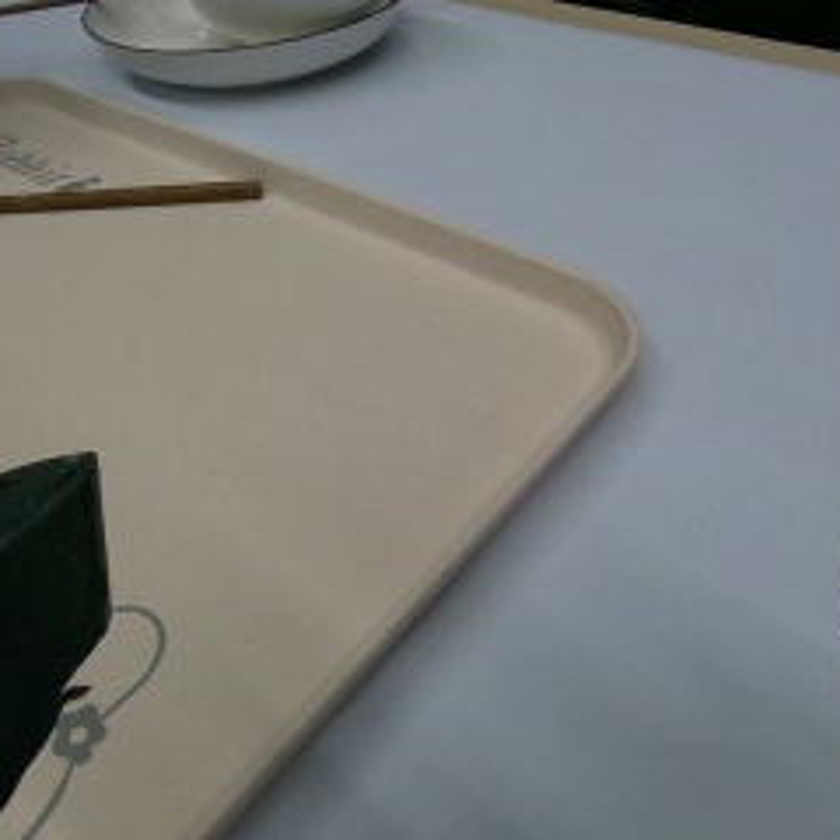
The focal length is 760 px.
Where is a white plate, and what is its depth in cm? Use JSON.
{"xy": [211, 57], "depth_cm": 35.8}
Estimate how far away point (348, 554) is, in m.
0.184
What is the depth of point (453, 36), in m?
0.413
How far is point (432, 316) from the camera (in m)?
0.245
